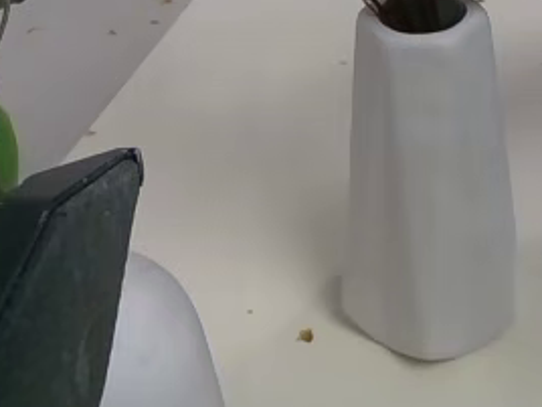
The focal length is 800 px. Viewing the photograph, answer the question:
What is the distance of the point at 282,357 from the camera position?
0.337m

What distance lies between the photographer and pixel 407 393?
1.034ft

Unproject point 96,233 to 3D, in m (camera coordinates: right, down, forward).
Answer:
(-0.019, 0.003, 0.088)

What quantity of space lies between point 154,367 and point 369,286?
117mm

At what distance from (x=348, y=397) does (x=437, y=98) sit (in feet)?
0.428

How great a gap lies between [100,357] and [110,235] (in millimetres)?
13

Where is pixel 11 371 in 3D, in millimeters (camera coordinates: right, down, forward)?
(-21, 14, 69)

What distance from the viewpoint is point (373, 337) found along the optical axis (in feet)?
1.078

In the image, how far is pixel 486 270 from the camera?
0.979ft

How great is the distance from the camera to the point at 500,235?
29.4 cm

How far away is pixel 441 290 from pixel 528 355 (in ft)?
0.175

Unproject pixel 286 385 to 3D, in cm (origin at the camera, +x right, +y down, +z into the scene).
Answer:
(0.7, 7.2, 32.7)

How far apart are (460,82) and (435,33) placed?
19 mm

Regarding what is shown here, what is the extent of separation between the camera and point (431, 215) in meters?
0.277

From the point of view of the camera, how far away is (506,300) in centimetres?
31.7

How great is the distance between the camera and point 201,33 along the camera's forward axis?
1.789 feet

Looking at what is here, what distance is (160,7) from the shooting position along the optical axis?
583 millimetres

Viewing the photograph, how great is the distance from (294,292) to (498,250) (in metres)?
0.101
